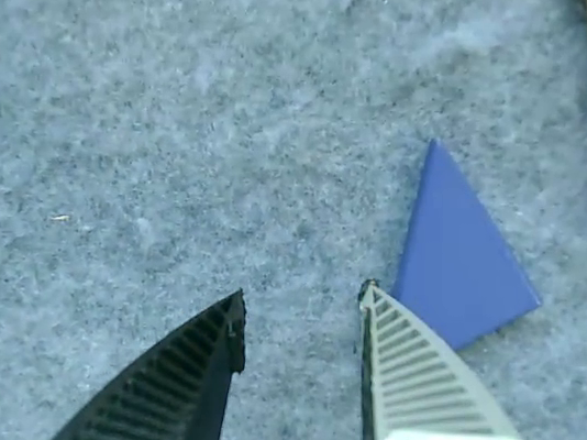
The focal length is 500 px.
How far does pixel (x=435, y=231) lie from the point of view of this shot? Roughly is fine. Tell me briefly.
Roughly 12cm from the viewpoint.
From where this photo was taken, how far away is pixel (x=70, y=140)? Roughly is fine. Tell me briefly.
Depth: 14cm.
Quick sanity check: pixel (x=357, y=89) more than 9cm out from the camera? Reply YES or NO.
YES
